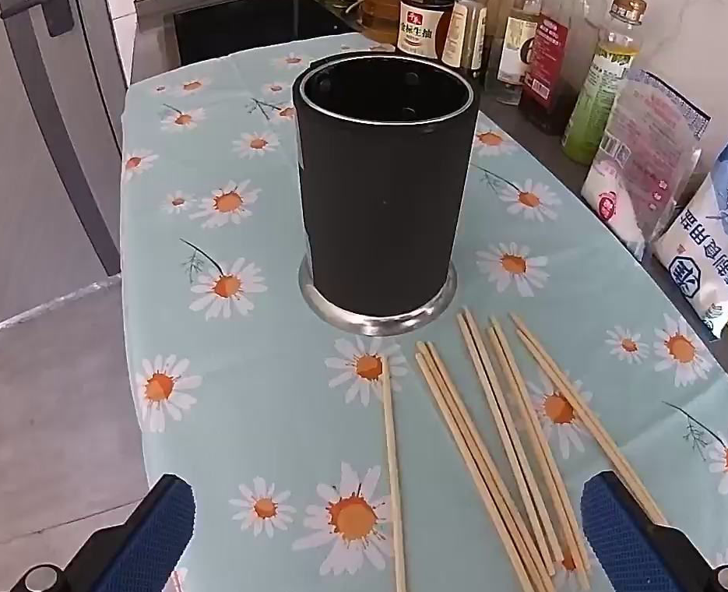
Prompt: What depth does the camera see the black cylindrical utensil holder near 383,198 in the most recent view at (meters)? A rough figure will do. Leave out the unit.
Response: 0.26

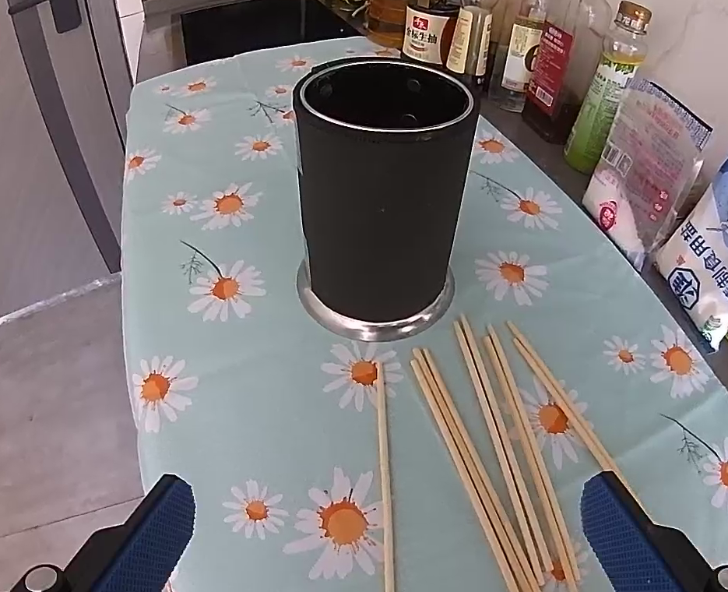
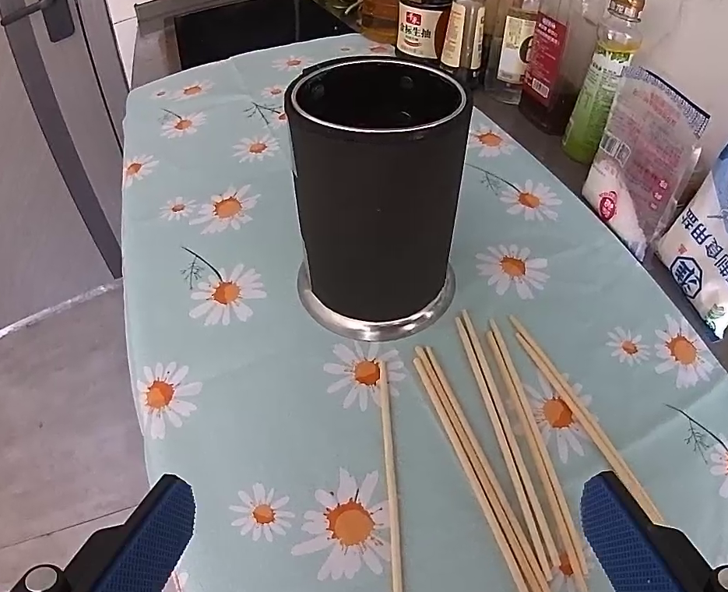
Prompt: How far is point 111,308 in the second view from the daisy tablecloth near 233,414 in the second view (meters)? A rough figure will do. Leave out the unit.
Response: 1.41

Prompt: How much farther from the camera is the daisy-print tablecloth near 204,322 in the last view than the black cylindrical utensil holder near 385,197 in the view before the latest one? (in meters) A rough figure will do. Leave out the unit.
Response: 0.10

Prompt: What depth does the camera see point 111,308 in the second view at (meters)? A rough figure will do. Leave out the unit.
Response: 1.48

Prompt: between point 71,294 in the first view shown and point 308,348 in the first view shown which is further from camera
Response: point 71,294 in the first view shown

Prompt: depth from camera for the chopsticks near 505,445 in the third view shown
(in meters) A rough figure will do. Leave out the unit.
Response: 0.28

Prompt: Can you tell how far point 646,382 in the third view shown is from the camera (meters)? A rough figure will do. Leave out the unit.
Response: 0.31

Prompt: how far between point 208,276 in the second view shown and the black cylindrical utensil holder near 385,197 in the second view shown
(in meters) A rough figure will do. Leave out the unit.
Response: 0.19

